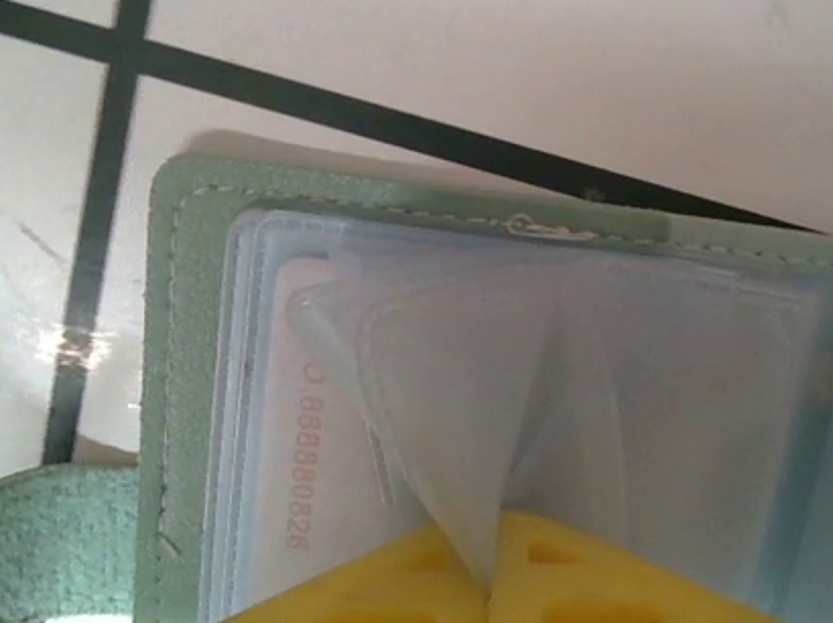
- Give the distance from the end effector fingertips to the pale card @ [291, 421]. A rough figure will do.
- 1 in
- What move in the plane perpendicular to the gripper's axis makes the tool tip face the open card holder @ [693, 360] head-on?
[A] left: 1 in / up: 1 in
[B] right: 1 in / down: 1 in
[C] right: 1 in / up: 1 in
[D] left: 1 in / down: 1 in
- C
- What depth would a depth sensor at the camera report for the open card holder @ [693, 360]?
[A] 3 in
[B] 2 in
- A
